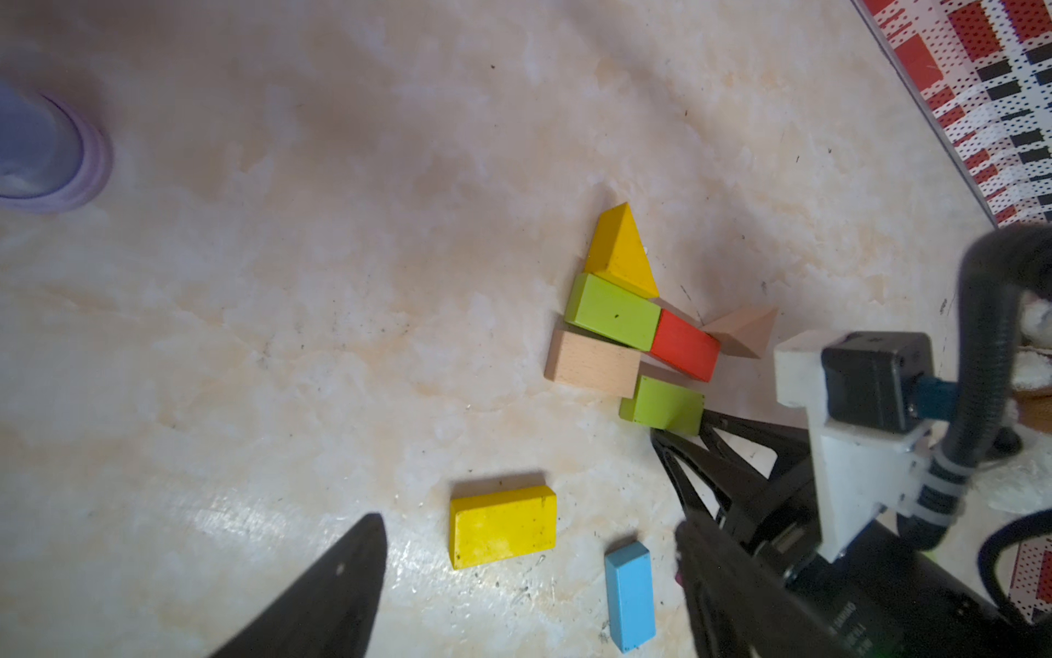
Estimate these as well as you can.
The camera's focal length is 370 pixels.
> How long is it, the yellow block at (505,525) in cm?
6.1 cm
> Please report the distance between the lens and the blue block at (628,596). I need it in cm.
24.1 cm
